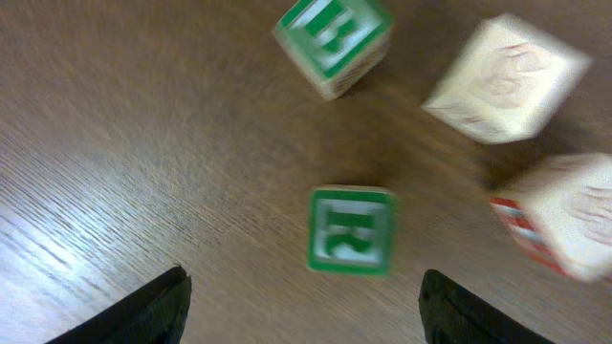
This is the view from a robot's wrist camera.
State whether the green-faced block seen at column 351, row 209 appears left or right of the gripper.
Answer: Right
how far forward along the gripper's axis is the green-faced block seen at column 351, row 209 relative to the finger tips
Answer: 0.9 in
